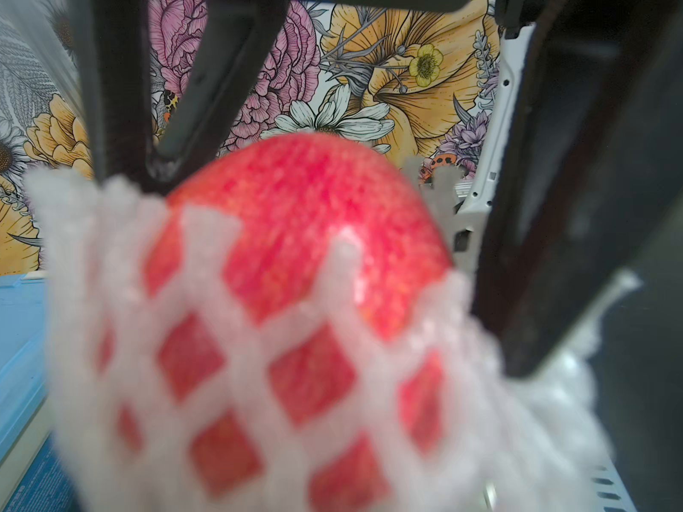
Under 40 in from the camera, the spot at pixel (282,127)? Reply YES or NO. YES
How far apart, point to point, are the spot at pixel (303,394) and the spot at pixel (78,145)? Somewhere around 33.3 in.
Which of the spot at pixel (45,462) and the spot at pixel (3,157) is at the greater distance from the camera? Farther: the spot at pixel (3,157)
How far off is the spot at pixel (429,118) from the spot at pixel (282,127)? Best guess: 12.4 in.
Let me know whether the spot at pixel (303,394) is farther from the camera than 4.6 in. Reply YES or NO. NO
Can you tell how far the spot at pixel (429,118) is from the camera? Around 24.3 in.
